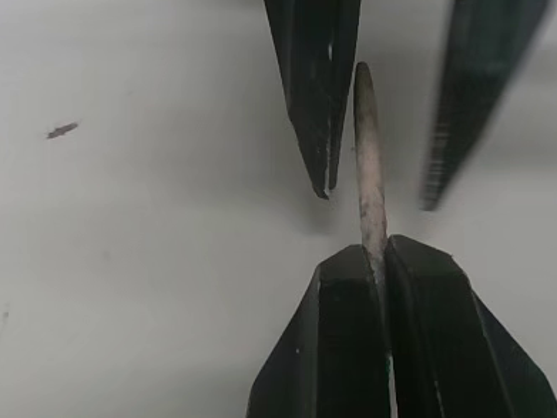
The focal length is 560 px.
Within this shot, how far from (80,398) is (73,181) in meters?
0.05

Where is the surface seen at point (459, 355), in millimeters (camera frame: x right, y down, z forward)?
(21, 17, 64)

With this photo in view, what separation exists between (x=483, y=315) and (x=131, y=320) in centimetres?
7.3

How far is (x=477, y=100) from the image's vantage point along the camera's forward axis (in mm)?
93

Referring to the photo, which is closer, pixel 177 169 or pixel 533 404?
pixel 533 404

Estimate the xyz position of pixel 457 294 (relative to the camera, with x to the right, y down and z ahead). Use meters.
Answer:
(0.024, 0.011, 0.072)

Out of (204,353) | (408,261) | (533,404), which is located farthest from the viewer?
(204,353)

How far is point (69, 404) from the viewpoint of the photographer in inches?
4.32

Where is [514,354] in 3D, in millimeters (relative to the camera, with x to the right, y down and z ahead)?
(28, 18, 65)

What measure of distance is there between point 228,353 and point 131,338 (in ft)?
0.07

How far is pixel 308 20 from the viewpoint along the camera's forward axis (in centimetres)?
9.8

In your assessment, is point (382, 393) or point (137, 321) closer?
point (382, 393)

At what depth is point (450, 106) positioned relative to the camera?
96 mm

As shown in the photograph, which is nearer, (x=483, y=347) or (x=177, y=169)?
(x=483, y=347)

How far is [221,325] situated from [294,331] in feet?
0.14

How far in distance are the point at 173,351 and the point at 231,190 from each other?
3.7cm

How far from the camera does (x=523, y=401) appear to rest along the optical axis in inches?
2.36

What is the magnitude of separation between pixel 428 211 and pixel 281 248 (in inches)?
1.25

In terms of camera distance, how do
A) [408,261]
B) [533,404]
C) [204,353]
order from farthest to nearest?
[204,353], [408,261], [533,404]

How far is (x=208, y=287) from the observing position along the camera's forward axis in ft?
0.38

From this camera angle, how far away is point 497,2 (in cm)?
8.7

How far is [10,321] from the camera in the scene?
119 mm

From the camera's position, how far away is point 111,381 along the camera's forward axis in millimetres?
111
